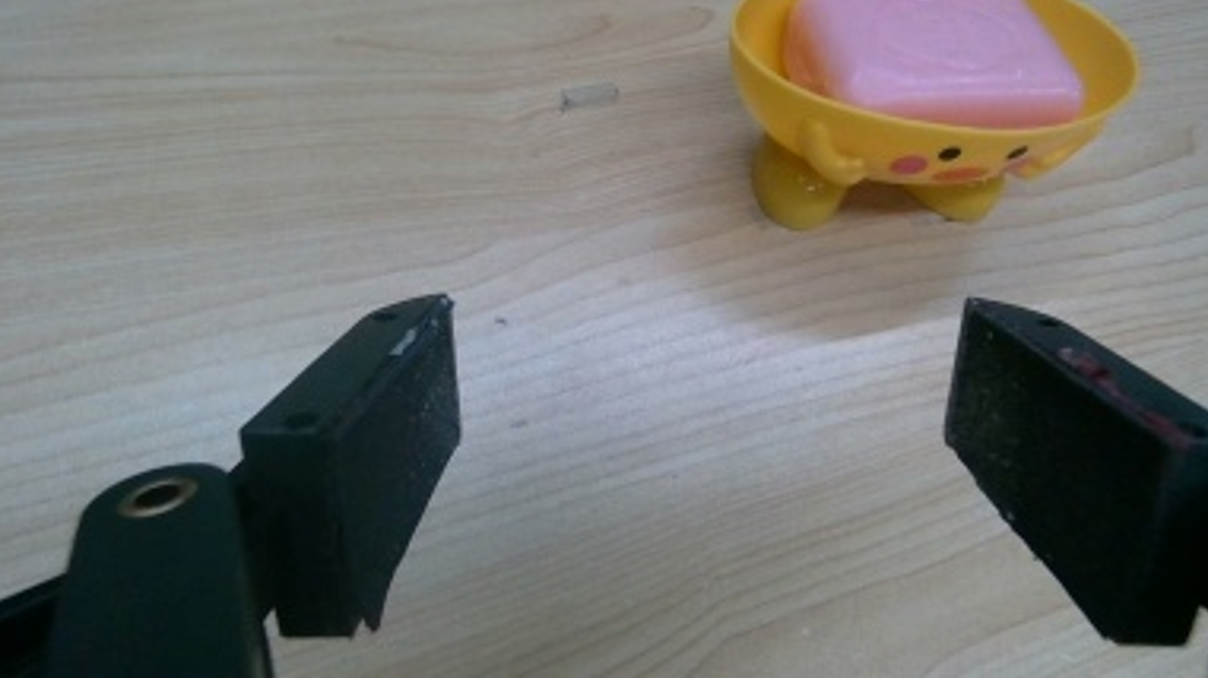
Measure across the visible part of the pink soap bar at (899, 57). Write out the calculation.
True size: about 7.9 cm
Endpoints: (784, 57), (1063, 57)
Size in the image = 1063 - 784 = 279 px
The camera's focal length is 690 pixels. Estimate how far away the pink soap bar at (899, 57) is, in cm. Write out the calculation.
Distance from the camera = focal length * true size / size in the image = 690 * 7.9 / 279 = 19.5 cm
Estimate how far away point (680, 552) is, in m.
0.17
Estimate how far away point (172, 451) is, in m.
0.16
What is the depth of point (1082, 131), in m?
0.19
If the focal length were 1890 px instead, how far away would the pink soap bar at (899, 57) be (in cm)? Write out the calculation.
Distance from the camera = focal length * true size / size in the image = 1890 * 7.9 / 279 = 53.5 cm
